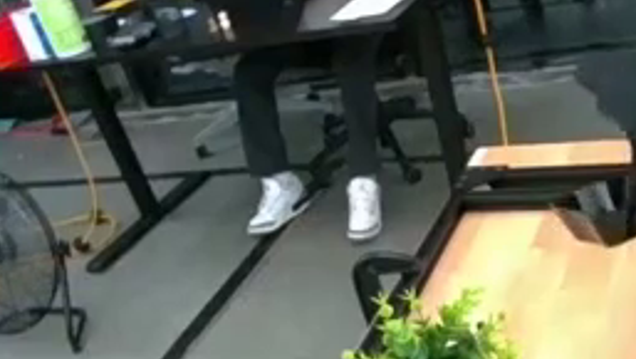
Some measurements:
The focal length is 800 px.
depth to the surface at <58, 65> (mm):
2497
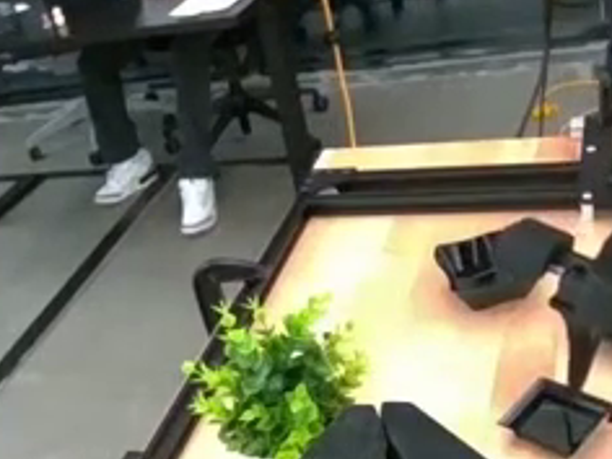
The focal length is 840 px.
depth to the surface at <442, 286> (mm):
820
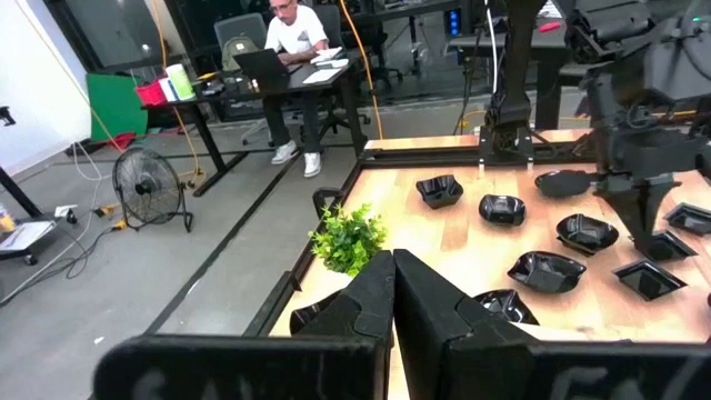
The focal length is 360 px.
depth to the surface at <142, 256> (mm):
2138
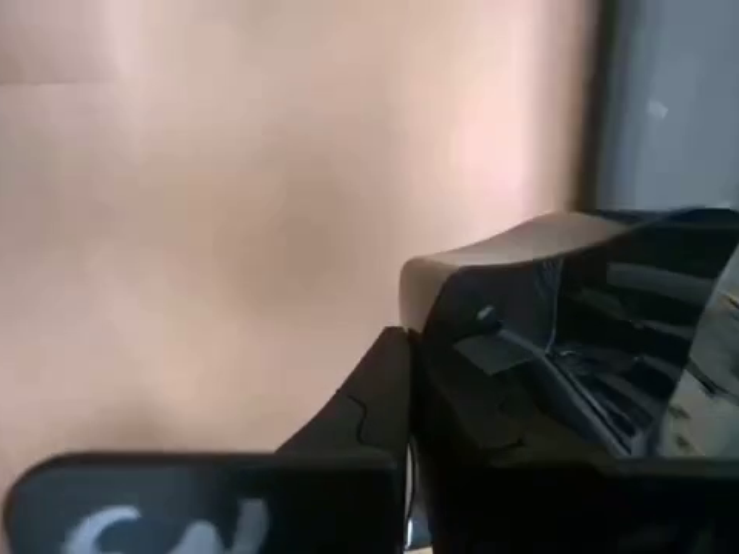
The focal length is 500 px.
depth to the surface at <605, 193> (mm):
244
